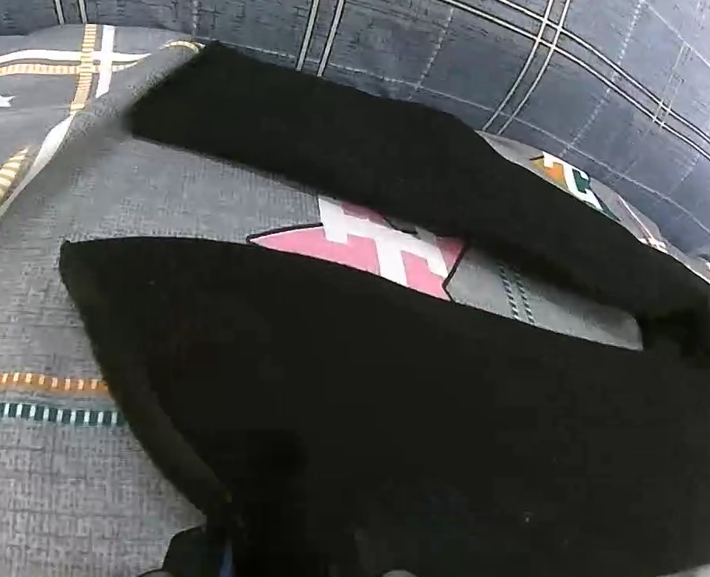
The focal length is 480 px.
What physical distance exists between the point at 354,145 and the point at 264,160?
48 mm

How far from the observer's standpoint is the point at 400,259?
201 millimetres

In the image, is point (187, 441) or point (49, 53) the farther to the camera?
point (49, 53)

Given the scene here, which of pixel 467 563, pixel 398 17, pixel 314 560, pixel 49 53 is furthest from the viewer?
pixel 398 17

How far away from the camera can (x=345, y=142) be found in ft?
0.734

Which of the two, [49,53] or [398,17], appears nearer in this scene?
[49,53]

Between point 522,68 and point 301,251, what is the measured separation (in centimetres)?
25.0

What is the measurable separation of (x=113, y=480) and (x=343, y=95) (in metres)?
0.224

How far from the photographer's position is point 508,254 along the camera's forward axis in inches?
8.97

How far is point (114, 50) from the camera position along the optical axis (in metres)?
0.212

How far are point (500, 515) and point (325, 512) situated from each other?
0.064 metres

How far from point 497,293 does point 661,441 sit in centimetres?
11.5

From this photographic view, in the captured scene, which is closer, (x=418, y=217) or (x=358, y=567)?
(x=358, y=567)

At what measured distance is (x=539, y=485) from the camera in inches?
6.11

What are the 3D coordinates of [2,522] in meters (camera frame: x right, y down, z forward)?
(-0.091, 0.059, 0.089)

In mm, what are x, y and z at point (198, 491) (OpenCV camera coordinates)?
(-39, 52, 110)

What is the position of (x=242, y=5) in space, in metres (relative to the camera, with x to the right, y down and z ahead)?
(-0.058, -0.171, 0.243)

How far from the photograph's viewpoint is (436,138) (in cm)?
25.3

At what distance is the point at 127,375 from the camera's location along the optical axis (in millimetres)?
121

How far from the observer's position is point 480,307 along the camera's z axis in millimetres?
207

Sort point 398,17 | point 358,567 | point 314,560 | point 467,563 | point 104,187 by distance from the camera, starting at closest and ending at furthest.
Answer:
point 358,567
point 314,560
point 467,563
point 104,187
point 398,17

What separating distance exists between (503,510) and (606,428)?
7.6 centimetres

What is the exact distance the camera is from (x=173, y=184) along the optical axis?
0.561 feet
